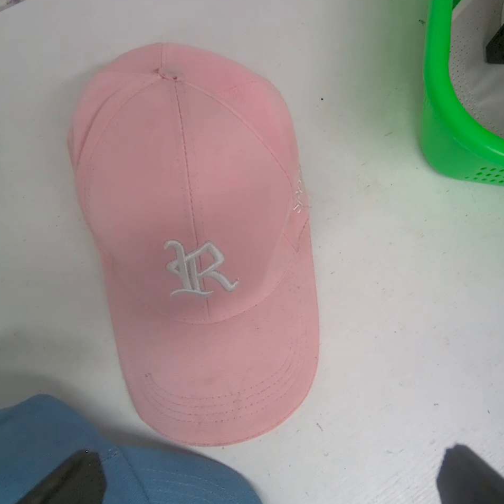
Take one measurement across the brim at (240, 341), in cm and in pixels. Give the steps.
Physical size ~ 15.4 cm
Edge pixels: (121, 365), (318, 326)
Size in pixels = sqrt((318 - 121)**2 + (365 - 326)**2) = 201 px
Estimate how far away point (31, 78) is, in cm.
33.6
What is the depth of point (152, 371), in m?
0.257
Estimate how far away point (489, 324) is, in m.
0.295
